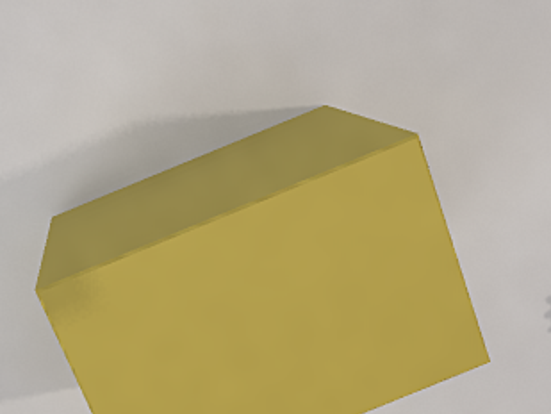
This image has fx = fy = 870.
For this photo, is pixel (498, 320) or the block @ (257, 297) closer to the camera?
=> the block @ (257, 297)
Please tell me the depth of pixel (289, 113) as seen from the camera. Answer in cm.
=> 25.6 centimeters
what's the real distance pixel (498, 320) to the block @ (257, 297)
Answer in cm.
=> 12.3 centimeters
Tell me how far into the scene pixel (437, 136) sits, measured from the camera. Answer in cm.
=> 26.6 centimeters
At what distance from the camera does pixel (542, 129) appear? Answer in cm.
=> 27.2 centimeters
From pixel (289, 113), how far is pixel (437, 136)? Answer in cm.
=> 4.5 centimeters
What's the depth of pixel (9, 356) in this frame? Answer in cm.
=> 25.2 centimeters
distance pixel (9, 356) and pixel (542, 129)
Answer in cm.
=> 17.3 centimeters
